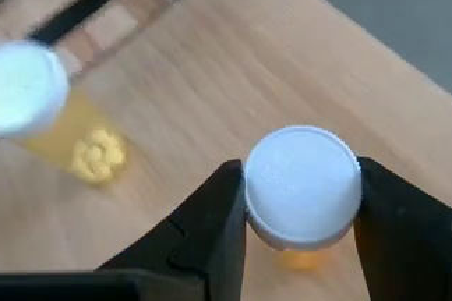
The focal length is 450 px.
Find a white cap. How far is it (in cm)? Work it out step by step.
Location: (300, 169)
Edges: (302, 127), (302, 248)
Apparent span = 248 - 127 = 121 px
True span: about 2.7 cm
Distance = focal length * true span / apparent span = 450 * 2.7 / 121 = 10.0 cm
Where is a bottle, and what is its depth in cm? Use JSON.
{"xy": [21, 105], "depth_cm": 11.4}
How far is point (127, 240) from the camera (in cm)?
15.8
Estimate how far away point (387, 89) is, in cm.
17.5
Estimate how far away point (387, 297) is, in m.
0.080
